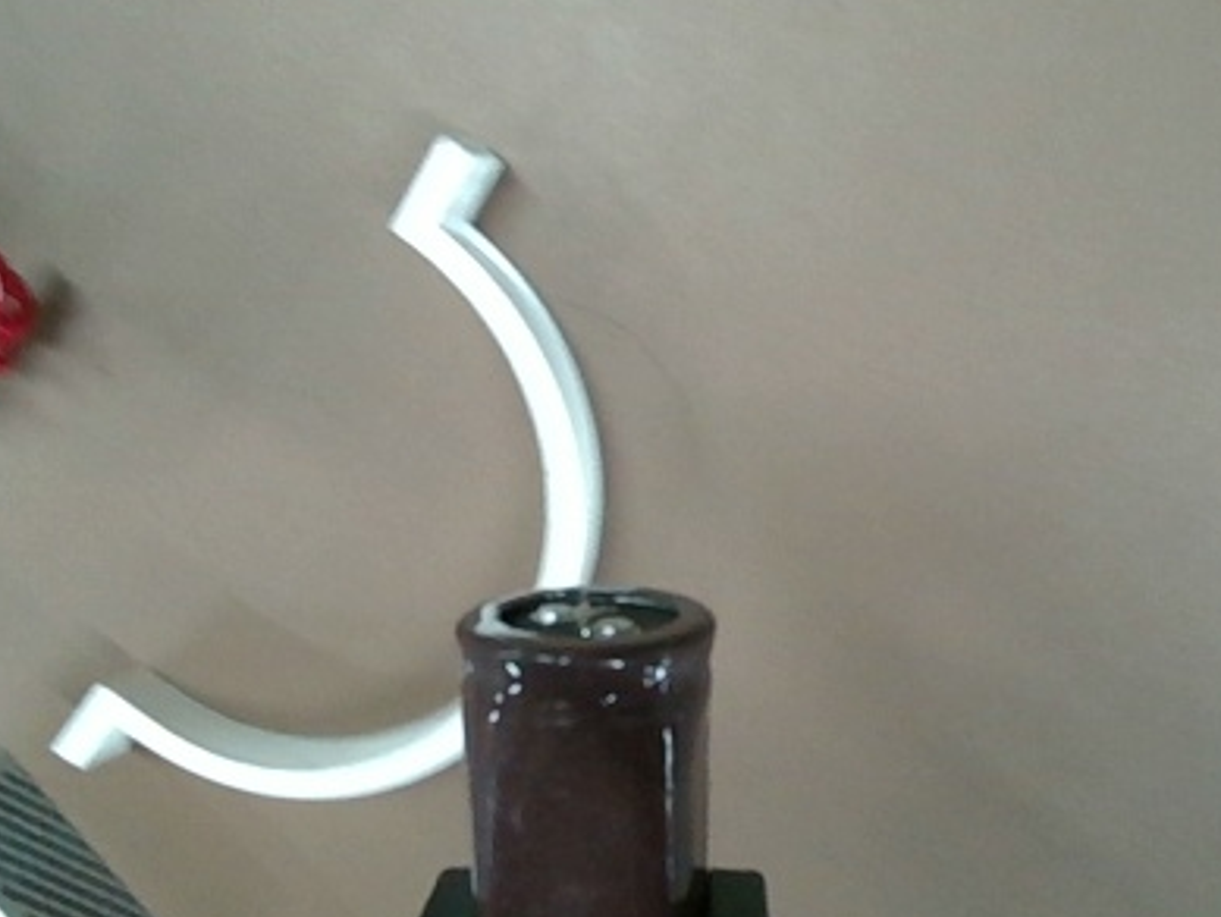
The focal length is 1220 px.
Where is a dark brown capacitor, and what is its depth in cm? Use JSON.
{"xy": [588, 683], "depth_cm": 12.7}
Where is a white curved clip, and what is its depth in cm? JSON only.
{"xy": [142, 711], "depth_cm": 32.5}
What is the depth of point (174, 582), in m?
0.339
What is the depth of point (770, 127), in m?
0.291
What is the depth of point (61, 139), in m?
0.316
